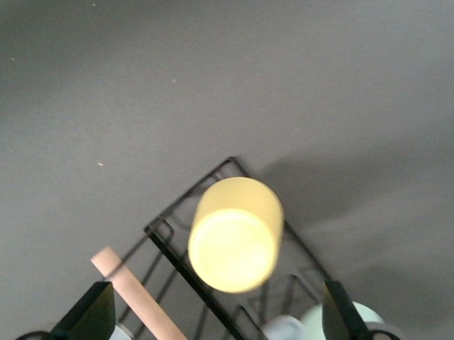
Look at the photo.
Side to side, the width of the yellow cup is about 6 centimetres.
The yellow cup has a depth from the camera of 23 centimetres.
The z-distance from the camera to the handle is 22 centimetres.
